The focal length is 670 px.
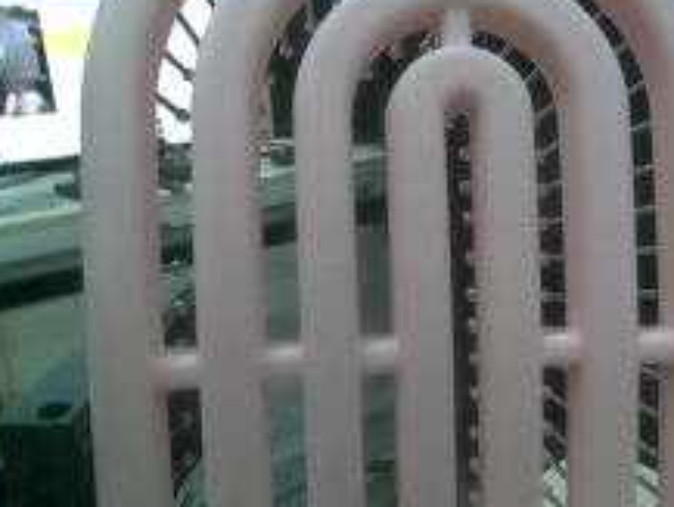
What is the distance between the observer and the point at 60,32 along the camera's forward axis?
1467 millimetres

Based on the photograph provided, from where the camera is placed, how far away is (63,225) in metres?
1.196

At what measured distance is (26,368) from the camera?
4.163 feet

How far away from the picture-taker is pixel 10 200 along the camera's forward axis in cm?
137.4

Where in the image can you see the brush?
(470, 297)

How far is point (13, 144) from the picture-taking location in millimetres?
1472

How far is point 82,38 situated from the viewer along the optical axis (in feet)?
4.902
